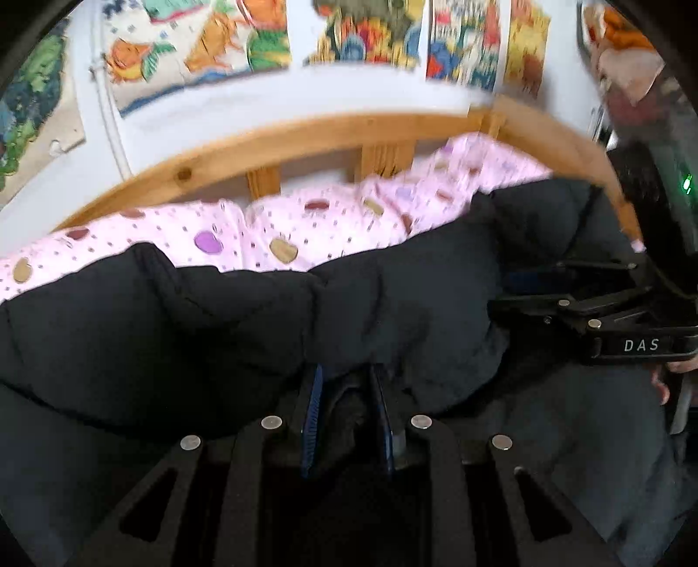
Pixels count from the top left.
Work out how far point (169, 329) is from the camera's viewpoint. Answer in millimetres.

Somewhere near 98 mm.

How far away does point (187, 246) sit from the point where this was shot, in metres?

0.133 m from the camera.

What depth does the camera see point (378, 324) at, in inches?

Estimated at 4.8 in.

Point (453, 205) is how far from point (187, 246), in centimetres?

The distance is about 20.4 cm.

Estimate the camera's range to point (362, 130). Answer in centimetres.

35.6 cm from the camera.

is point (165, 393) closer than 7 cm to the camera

nope

